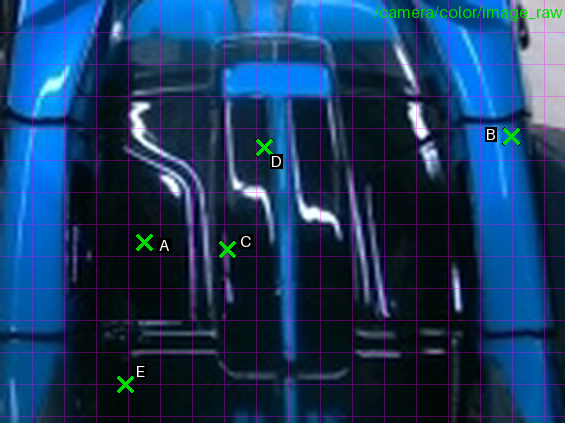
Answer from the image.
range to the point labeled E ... 7.8 cm.
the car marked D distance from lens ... 8.0 cm.
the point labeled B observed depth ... 8.6 cm.
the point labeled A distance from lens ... 7.9 cm.
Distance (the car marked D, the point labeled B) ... 2.7 cm.
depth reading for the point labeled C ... 7.8 cm.
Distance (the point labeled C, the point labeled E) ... 1.6 cm.
